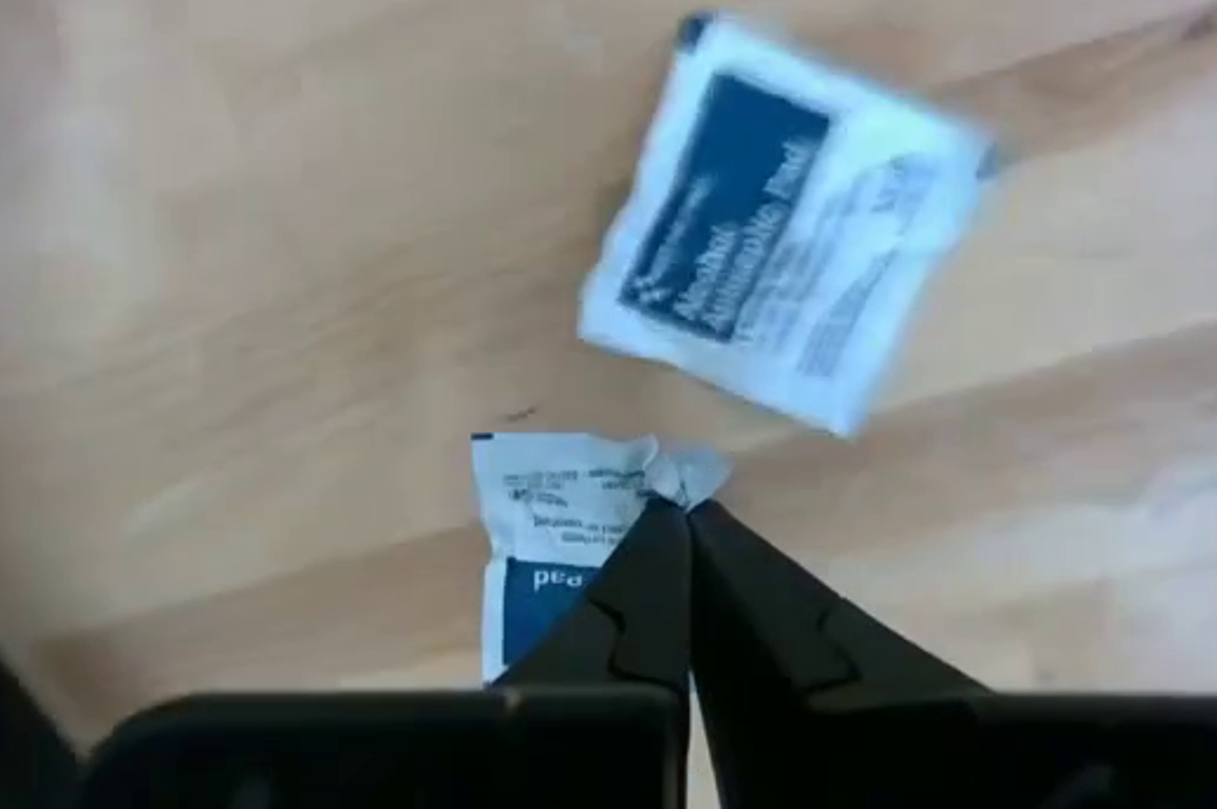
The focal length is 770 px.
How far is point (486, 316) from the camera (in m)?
0.115
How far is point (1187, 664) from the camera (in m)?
0.149
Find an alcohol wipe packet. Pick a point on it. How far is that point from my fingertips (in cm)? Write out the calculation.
Where the fingertips would meet: at (679, 526), depth ≈ 11.0 cm
Alcohol wipe packet: at (808, 182), depth ≈ 10.8 cm
Forward = object depth - fingertip depth = 10.8 - 11.0 = -0.2 cm
Right of the fingertips ≈ 1.8 cm
Down from the fingertips ≈ -4.9 cm
Straight-line distance = √(forward² + right² + down²) = √((-0.2)² + 1.8² + (-4.9)²) = 5.2 cm
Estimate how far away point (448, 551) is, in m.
0.132
